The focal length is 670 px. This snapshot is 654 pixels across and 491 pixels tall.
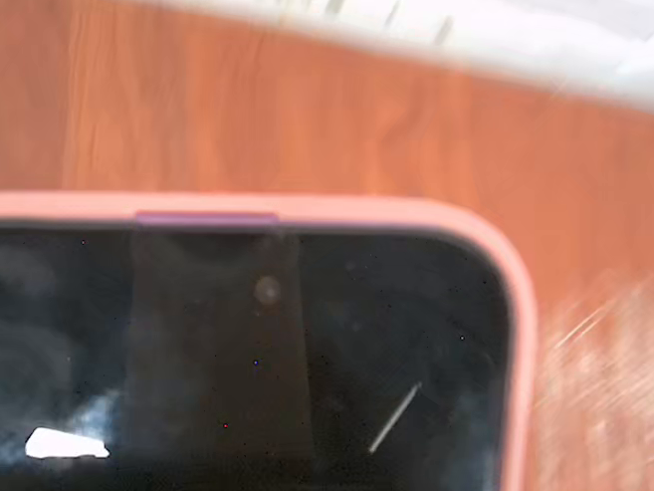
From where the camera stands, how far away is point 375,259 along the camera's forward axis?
0.08 metres

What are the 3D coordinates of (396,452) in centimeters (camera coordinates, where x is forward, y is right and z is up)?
(7.5, 0.7, -2.2)

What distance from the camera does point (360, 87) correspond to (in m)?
0.38

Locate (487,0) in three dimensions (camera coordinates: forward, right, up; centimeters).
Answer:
(43.4, 8.7, 13.0)

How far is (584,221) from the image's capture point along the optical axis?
41.0cm

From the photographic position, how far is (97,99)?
311 mm

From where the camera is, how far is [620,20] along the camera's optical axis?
1.515ft

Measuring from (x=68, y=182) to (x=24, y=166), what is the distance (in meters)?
0.02

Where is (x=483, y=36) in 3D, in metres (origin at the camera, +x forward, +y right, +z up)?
(0.440, 0.087, 0.112)

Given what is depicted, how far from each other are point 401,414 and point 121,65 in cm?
28.7

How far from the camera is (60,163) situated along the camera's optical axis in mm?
293

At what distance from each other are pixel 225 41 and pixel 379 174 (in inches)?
3.98

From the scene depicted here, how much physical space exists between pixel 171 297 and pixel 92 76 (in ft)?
0.89

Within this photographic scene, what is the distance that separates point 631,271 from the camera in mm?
411

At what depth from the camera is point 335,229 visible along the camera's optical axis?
7.7cm

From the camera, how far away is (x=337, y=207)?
78mm

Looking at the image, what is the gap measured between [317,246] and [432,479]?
27 mm
